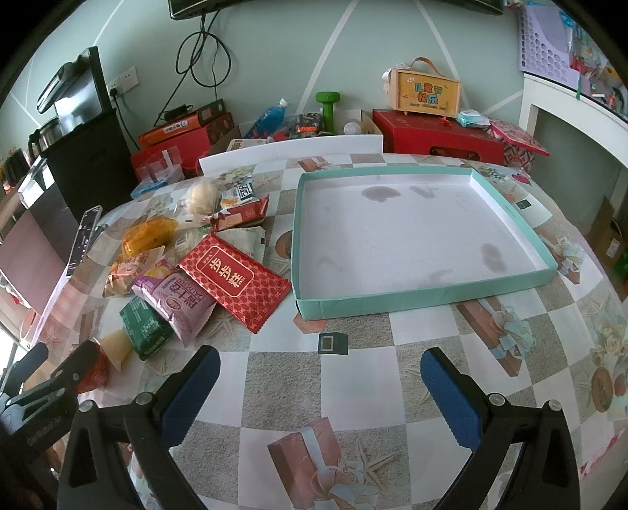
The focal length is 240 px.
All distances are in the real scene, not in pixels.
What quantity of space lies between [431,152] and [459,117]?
226 mm

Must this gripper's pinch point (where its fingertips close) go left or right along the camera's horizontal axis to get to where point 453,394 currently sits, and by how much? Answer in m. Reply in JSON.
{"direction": "right", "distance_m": 0.049}

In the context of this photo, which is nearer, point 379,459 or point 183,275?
point 379,459

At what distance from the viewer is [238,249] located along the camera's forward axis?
239 mm

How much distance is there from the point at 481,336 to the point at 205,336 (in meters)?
0.26

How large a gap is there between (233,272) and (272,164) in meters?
0.29

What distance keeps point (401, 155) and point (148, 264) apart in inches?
18.46

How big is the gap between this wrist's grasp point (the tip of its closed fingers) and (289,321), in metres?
0.09

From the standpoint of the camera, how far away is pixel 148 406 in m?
0.06

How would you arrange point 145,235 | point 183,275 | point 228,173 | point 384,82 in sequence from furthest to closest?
point 384,82, point 228,173, point 145,235, point 183,275

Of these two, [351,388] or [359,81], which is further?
[359,81]

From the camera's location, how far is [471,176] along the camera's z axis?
323 mm

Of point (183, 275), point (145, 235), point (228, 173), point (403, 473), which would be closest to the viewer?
point (403, 473)

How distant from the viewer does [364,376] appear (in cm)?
17.3

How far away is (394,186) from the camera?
338mm

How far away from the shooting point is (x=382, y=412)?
153mm

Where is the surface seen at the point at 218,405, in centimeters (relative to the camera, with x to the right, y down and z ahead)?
(-8.0, 10.3, 16.4)

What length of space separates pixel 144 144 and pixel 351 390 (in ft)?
2.66

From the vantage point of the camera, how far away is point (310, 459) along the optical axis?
0.14 metres

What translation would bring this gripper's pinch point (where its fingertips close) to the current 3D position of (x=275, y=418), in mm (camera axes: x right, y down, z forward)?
(-33, 69, 28)

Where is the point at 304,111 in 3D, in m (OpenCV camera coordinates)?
(-0.041, -0.522, 0.634)

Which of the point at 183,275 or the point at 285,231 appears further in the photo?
the point at 285,231

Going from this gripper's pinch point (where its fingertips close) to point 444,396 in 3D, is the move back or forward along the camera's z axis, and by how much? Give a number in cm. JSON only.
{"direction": "back", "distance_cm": 5.2}

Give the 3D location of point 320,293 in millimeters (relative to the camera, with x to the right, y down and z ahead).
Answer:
(2, 15, 227)

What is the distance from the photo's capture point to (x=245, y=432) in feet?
0.49

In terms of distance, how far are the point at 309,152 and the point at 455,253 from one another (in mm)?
353

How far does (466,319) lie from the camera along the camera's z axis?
7.52 inches
